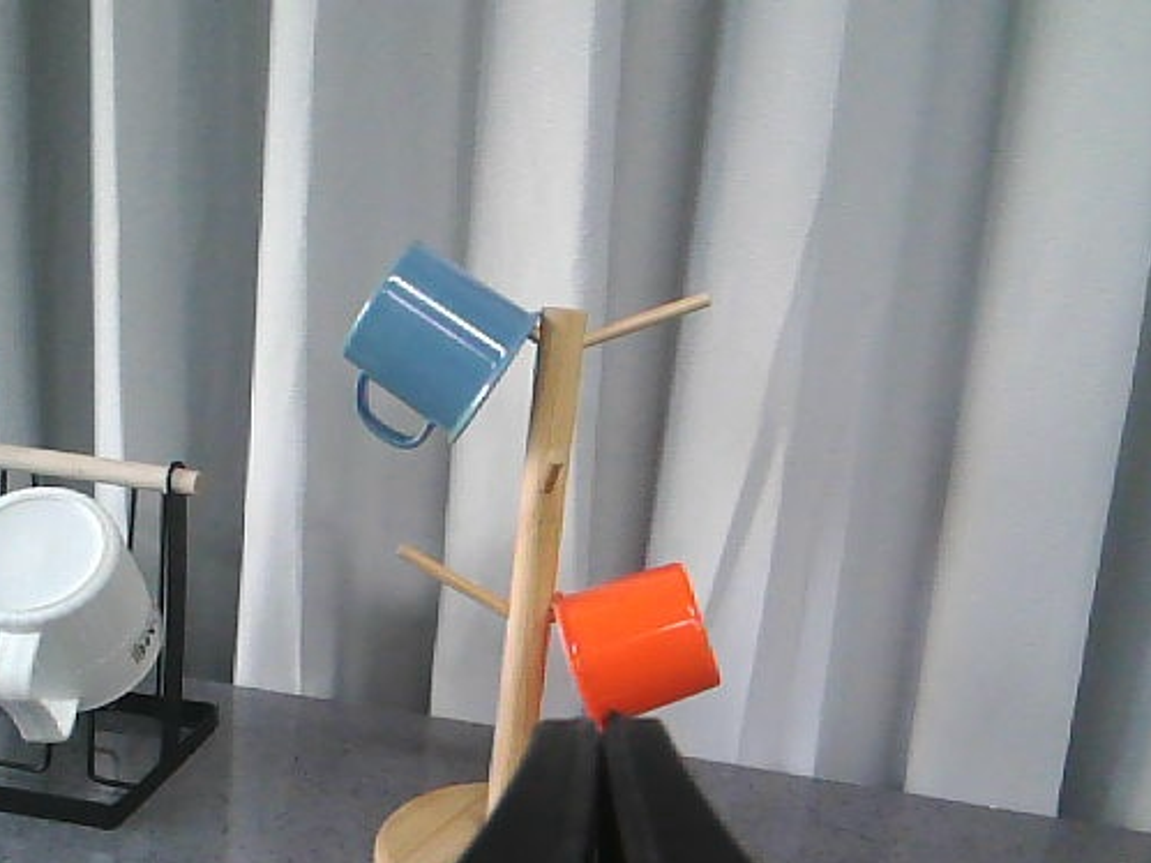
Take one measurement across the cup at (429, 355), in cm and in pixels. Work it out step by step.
Actual size ≈ 6.7 cm
Endpoints: (362, 308), (487, 395)
Size in the image = √((487 − 362)² + (395 − 308)²) = 152 px
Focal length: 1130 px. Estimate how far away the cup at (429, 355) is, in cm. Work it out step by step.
Distance from the camera = focal length × actual size ÷ size in the image = 1130 × 6.7 ÷ 152 = 49.8 cm
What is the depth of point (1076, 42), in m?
0.604
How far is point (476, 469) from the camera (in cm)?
72.4
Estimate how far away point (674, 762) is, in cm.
10.2
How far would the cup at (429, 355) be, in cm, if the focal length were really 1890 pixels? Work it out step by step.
Distance from the camera = focal length × actual size ÷ size in the image = 1890 × 6.7 ÷ 152 = 83.3 cm
